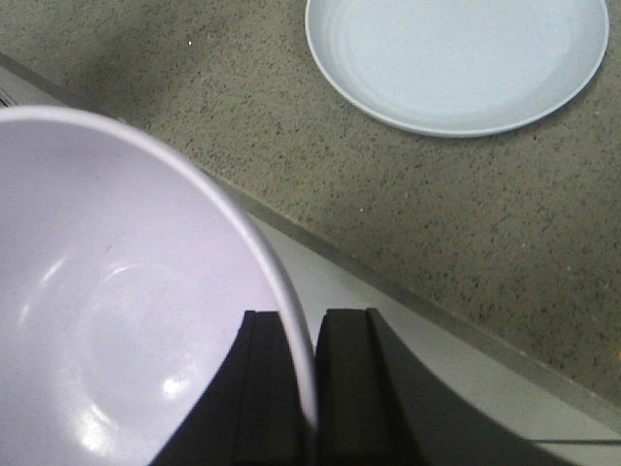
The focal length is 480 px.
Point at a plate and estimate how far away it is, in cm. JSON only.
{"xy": [456, 53], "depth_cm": 39.2}
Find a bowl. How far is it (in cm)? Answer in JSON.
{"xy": [108, 311], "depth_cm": 15.4}
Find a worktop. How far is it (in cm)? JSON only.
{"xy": [466, 215], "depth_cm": 33.6}
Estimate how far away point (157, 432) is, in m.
0.148
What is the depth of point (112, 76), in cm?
41.9
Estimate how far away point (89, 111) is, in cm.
42.1
